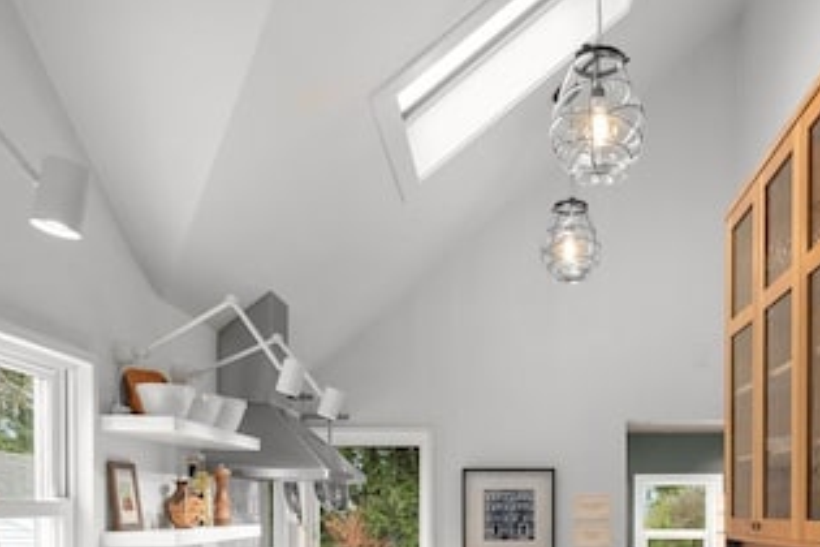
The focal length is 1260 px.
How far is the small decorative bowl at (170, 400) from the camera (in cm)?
350.0
